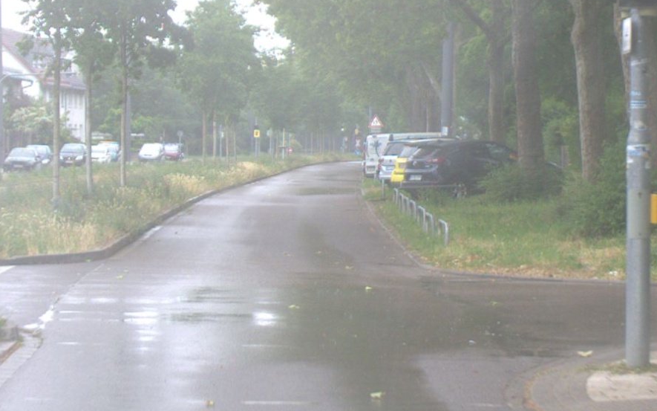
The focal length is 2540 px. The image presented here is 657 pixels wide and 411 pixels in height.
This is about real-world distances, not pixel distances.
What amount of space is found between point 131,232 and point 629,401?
21.9 meters

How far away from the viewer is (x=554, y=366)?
17.6 meters

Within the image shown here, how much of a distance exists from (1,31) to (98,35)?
6.04 m

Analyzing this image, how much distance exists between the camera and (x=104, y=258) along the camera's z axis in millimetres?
31769

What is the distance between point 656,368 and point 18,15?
53.2 ft

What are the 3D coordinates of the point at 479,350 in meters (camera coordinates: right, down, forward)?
(1.11, 1.06, 18.74)

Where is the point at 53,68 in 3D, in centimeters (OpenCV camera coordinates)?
(-345, -170, 3185)

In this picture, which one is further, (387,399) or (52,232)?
(52,232)

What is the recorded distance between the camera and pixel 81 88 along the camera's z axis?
38.1 metres

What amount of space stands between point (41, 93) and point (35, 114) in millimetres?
303

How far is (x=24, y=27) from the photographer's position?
104 feet

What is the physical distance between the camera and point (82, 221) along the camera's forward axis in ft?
112

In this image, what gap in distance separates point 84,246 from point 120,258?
72 centimetres

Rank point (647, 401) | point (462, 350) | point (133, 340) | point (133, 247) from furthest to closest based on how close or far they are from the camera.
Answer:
point (133, 247) → point (133, 340) → point (462, 350) → point (647, 401)

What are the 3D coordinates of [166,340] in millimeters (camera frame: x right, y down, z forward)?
(-2021, 1675, 31817)

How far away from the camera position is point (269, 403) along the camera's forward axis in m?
15.0

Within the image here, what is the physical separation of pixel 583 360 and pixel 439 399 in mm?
3081

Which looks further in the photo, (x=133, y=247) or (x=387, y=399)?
(x=133, y=247)

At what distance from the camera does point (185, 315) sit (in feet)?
105

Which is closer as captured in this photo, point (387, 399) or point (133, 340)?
point (387, 399)

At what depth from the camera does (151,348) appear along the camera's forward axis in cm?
3183

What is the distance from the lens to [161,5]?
4401 centimetres

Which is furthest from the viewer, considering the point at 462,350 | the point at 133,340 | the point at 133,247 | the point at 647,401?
the point at 133,247
